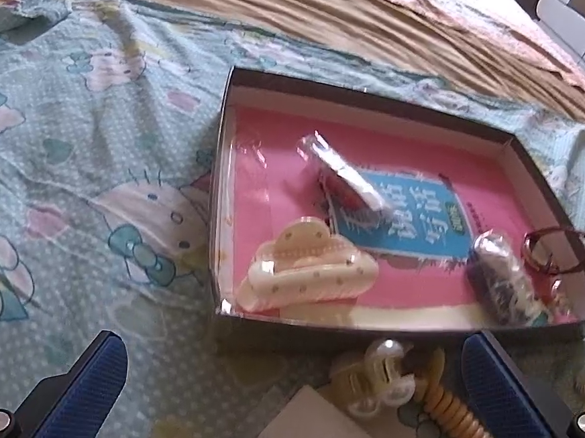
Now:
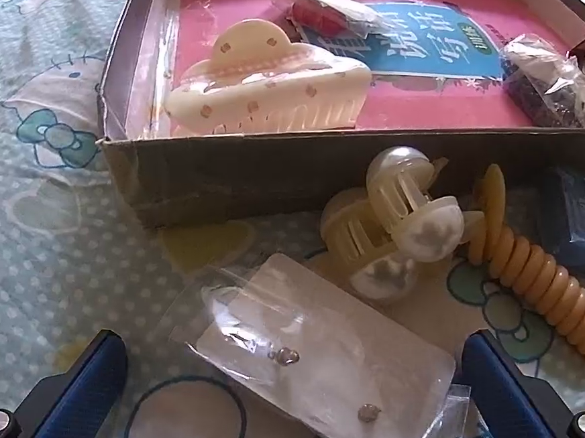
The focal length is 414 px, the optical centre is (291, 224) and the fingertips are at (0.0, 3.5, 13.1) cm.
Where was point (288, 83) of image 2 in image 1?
[327, 274]
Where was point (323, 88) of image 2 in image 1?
[347, 279]
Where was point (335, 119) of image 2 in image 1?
[348, 296]
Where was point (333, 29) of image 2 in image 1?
[354, 207]
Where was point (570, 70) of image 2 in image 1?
[516, 270]
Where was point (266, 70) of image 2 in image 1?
[312, 256]
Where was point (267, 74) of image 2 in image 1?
[312, 260]
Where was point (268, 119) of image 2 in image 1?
[310, 297]
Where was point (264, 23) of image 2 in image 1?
[314, 219]
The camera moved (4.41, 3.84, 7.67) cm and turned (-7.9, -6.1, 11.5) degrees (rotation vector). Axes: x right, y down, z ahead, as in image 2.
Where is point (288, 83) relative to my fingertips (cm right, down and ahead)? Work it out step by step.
In image 1: (327, 274)
Lens distortion: small
Corrected for the turn = (327, 274) rotated by (7.9, 6.1, -11.5) degrees = (375, 205)
Parallax in y = 205 - 83 = 122 px
Pixels from centre = 205 - 224 = -19 px
Depth = (focal length · move down - pixels from centre · move ahead) / parallax = (414 · 3.84 - (-19) · 7.67) / 122 = (1589.76 - (-145.73)) / 122 = 1735.49 / 122 = 14.2 cm
Right of the camera ≈ -0.1 cm
Down from the camera ≈ -5.1 cm
From the fingertips = (right, down, depth) - fingertips = (-0.1, -5.1, 14.2) - (0.0, 3.5, 13.1) = (-0.1, -8.6, 1.1) cm
Between the fingers? no
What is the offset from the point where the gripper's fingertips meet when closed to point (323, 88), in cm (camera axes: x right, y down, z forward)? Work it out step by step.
In image 1: (347, 279)
Lens distortion: small
Corrected for the turn = (347, 279) rotated by (7.9, 6.1, -11.5) degrees = (396, 206)
Parallax in y = 206 - 88 = 118 px
Pixels from centre = 206 - 224 = -18 px
Depth = (focal length · move down - pixels from centre · move ahead) / parallax = (414 · 3.84 - (-18) · 7.67) / 118 = (1589.76 - (-138.06)) / 118 = 1727.82 / 118 = 14.6 cm
Right of the camera ≈ 1.2 cm
Down from the camera ≈ -5.1 cm
From the fingertips = (right, down, depth) - fingertips = (1.2, -5.1, 14.6) - (0.0, 3.5, 13.1) = (1.2, -8.6, 1.5) cm
Between the fingers? no
